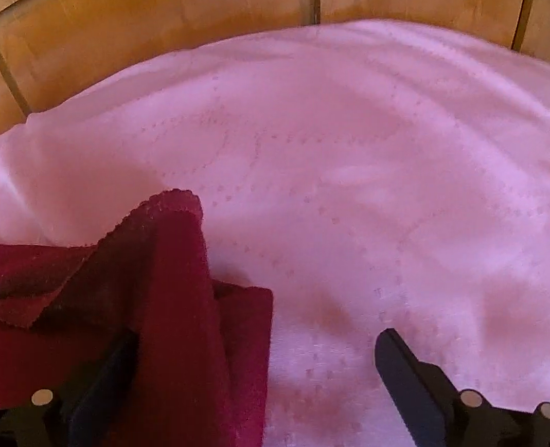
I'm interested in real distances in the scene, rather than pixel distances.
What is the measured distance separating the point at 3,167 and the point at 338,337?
285 mm

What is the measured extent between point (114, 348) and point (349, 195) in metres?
0.12

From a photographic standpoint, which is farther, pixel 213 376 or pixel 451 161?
pixel 451 161

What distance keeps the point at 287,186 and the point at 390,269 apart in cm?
6.3

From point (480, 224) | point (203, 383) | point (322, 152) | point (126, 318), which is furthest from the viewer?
point (322, 152)

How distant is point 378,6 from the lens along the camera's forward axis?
312mm

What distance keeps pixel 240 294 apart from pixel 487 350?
0.341ft

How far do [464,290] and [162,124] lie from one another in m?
0.20

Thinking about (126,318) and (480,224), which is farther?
(480,224)

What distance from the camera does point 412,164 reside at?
0.16 metres

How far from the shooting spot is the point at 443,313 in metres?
0.11

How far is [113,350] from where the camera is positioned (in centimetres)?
8.3

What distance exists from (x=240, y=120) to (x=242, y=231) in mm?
86

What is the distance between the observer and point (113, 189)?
0.548ft

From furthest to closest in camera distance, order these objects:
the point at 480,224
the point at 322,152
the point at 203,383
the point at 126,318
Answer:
the point at 322,152 → the point at 480,224 → the point at 126,318 → the point at 203,383

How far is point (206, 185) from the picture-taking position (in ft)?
0.53

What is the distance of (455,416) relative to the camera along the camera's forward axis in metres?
0.06

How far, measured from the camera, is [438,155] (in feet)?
0.55

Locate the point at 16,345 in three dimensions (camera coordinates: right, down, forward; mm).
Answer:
(-110, 50, 95)

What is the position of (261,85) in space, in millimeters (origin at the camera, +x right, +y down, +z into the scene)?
(-8, -100, 215)

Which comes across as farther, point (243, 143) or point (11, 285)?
point (243, 143)

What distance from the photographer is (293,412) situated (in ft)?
0.30

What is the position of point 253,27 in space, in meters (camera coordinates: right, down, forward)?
(-0.021, -0.226, 0.315)
